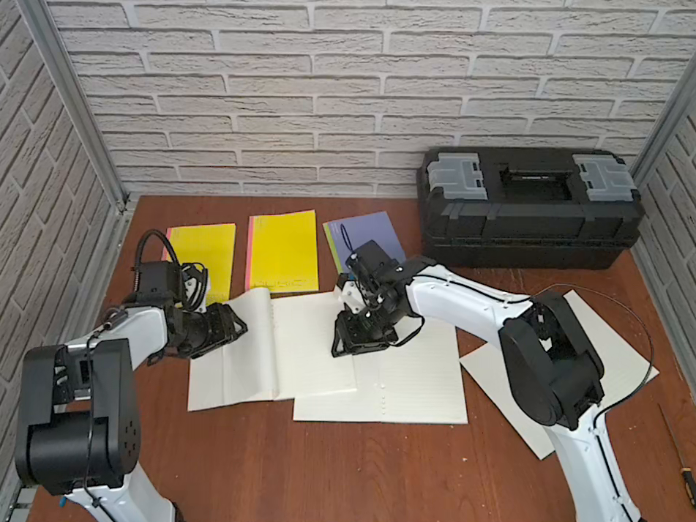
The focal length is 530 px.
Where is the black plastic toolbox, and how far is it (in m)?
(481, 207), 0.987 m
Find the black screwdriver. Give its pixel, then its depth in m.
(691, 485), 0.831 m
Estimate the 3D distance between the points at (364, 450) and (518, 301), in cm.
40.7
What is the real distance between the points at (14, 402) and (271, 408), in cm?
43.1
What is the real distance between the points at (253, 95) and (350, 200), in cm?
32.8
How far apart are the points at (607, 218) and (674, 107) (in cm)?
28.4
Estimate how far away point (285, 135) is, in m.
1.147
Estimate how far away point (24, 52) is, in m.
0.911
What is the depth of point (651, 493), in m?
0.834
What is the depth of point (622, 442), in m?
0.888
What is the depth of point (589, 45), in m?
0.981
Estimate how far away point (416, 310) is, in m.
0.738
